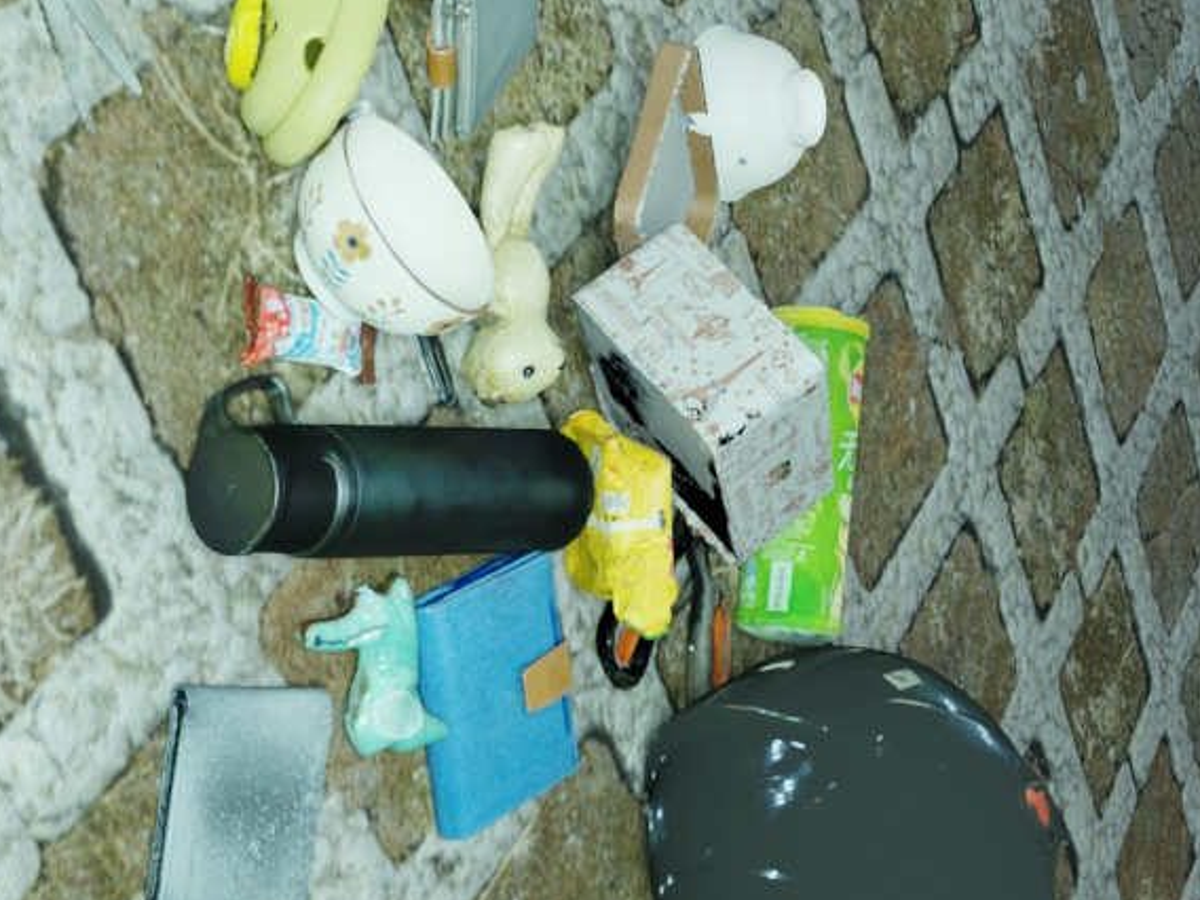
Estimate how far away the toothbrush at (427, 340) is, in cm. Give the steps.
Edge pixels: (357, 108), (443, 405)
Actual span across the line of sight ≈ 16.1 cm
Span in pixels = √((443 - 357)² + (405 - 108)²) = 309 px
Focal length ≈ 1940 px
Depth = focal length × actual span / span in pixels = 1940 × 16.1 / 309 = 101.1 cm
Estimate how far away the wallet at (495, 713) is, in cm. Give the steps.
Edge pixels: (477, 567), (507, 813)
Actual span across the line of sight ≈ 13.5 cm
Span in pixels = √((507 - 477)² + (813 - 567)²) = 248 px
Depth = focal length × actual span / span in pixels = 1940 × 13.5 / 248 = 105.6 cm
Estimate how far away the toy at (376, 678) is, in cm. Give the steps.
Edge pixels: (356, 587), (409, 751)
Actual span across the line of sight ≈ 8.7 cm
Span in pixels = √((409 - 356)² + (751 - 587)²) = 172 px
Depth = focal length × actual span / span in pixels = 1940 × 8.7 / 172 = 98.1 cm
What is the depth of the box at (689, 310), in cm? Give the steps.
Edge pixels: (659, 49), (795, 519)
Actual span across the line of sight ≈ 28.2 cm
Span in pixels = √((795 - 659)² + (519 - 49)²) = 489 px
Depth = focal length × actual span / span in pixels = 1940 × 28.2 / 489 = 111.9 cm
